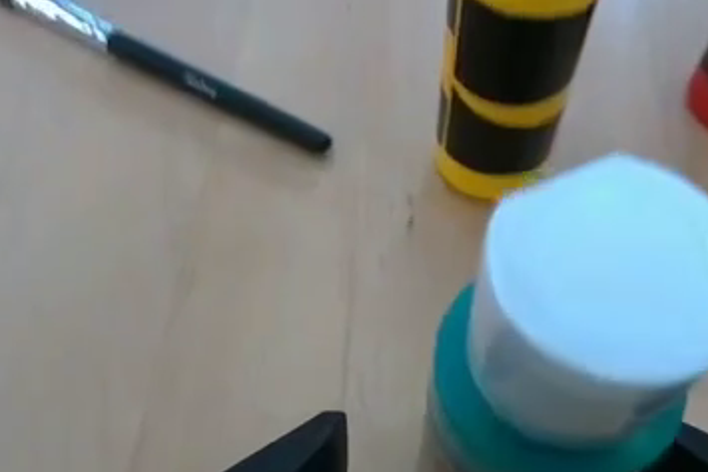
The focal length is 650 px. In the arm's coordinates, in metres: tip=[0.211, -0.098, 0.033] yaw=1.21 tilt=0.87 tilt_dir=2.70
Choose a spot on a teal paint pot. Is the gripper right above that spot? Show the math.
Teal paint pot: pixel (557, 433)
Going straight down, the gripper lands at: (492, 441)
Gap right in the image: about -0.002 m
Gap up in the image: about -0.015 m
Image right, in the arm's axes = (cos(yaw), sin(yaw)) = (cos(1.21), sin(1.21)) = (0.353, 0.936)
Image up, in the arm's axes = (-sin(yaw), cos(yaw)) = (-0.936, 0.353)
Move = gap right * image right + gap up * image up = -0.002 * (0.353, 0.936) + (-0.015) * (-0.936, 0.353) = (0.013, -0.007) m
Target = tip + move = (0.211, -0.098) + (0.013, -0.007) = (0.224, -0.105) m
Distance to move = sqrt(0.013^2 + (-0.007)^2) = 0.015 m
Lined up (within 0.02 m)? 0.015 < 0.02, so yes
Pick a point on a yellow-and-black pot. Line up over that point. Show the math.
Yellow-and-black pot: pixel (511, 74)
Going straight down, the gripper lands at: (492, 441)
Gap right in the image: about 0.007 m
Gap up in the image: about 0.087 m
Image right, in the arm's axes = (cos(yaw), sin(yaw)) = (cos(1.21), sin(1.21)) = (0.353, 0.936)
Image up, in the arm's axes = (-sin(yaw), cos(yaw)) = (-0.936, 0.353)
Move = gap right * image right + gap up * image up = 0.007 * (0.353, 0.936) + 0.087 * (-0.936, 0.353) = (-0.079, 0.037) m
Target = tip + move = (0.211, -0.098) + (-0.079, 0.037) = (0.132, -0.061) m
Distance to move = sqrt((-0.079)^2 + 0.037^2) = 0.087 m
Lined up already (within 0.02 m)? 0.087 >= 0.02, so no
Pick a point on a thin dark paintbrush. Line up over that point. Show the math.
Thin dark paintbrush: pixel (164, 62)
Going straight down, the gripper lands at: (492, 441)
Gap right in the image: about -0.091 m
Gap up in the image: about 0.133 m
Image right, in the arm's axes = (cos(yaw), sin(yaw)) = (cos(1.21), sin(1.21)) = (0.353, 0.936)
Image up, in the arm's axes = (-sin(yaw), cos(yaw)) = (-0.936, 0.353)
Move = gap right * image right + gap up * image up = -0.091 * (0.353, 0.936) + 0.133 * (-0.936, 0.353) = (-0.157, -0.038) m
Target = tip + move = (0.211, -0.098) + (-0.157, -0.038) = (0.054, -0.136) m
Distance to move = sqrt((-0.157)^2 + (-0.038)^2) = 0.162 m
Lined up already (within 0.02 m)? 0.162 >= 0.02, so no
